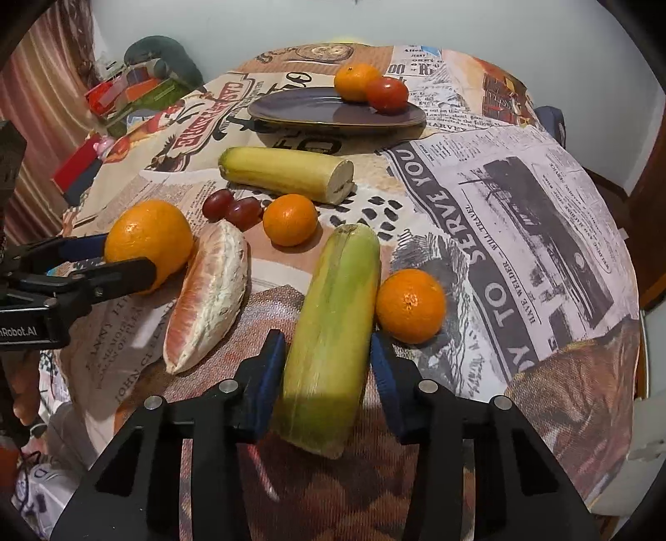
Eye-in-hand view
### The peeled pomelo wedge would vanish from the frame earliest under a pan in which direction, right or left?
right

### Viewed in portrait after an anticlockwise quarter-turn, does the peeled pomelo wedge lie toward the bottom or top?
bottom

